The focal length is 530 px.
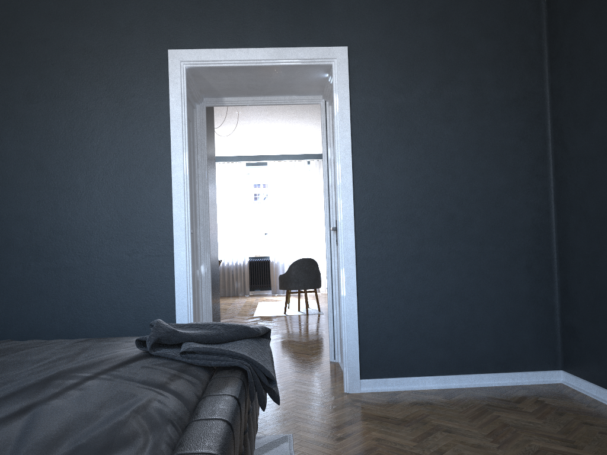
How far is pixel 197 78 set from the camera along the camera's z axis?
12.7ft

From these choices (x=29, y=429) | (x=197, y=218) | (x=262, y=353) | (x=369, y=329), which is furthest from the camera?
(x=197, y=218)

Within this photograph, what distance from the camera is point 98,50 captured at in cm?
343

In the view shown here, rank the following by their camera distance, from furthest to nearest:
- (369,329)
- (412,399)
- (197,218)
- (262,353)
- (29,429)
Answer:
(197,218), (369,329), (412,399), (262,353), (29,429)

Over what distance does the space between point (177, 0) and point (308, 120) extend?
16.7 feet

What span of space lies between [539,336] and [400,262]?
3.47ft

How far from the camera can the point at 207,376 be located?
1.73 meters

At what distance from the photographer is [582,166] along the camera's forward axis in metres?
3.20

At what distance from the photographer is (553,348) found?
3517 millimetres

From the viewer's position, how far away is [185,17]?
3456mm

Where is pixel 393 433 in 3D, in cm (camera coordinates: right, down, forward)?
(46, 100, 267)

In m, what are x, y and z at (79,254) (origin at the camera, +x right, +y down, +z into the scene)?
(-1.44, 0.12, 3.39)

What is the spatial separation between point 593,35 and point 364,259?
1882mm

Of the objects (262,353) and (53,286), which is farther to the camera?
(53,286)

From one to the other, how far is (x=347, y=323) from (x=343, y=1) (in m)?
2.14

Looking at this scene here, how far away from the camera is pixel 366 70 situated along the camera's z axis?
3.50 meters

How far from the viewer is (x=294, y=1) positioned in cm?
349

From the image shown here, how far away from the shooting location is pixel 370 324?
11.4ft

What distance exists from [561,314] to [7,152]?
378 cm

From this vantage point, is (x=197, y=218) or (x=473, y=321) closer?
(x=473, y=321)

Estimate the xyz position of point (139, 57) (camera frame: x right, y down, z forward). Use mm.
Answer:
(-1076, -1165, 3437)

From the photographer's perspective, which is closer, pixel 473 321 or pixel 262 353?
pixel 262 353

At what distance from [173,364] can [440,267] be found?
7.33ft
